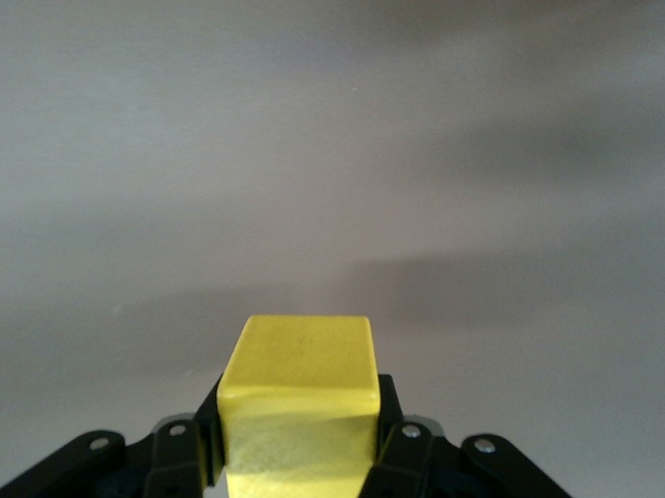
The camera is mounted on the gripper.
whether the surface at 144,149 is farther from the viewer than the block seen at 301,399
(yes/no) yes
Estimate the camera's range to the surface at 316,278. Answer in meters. Close to 0.272 m.
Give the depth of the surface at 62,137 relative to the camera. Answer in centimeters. It's 24.5 cm away.
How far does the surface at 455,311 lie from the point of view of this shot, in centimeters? About 27.7 cm.
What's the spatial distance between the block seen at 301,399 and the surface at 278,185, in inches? My estimate is 6.3 in.
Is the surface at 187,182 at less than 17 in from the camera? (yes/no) yes
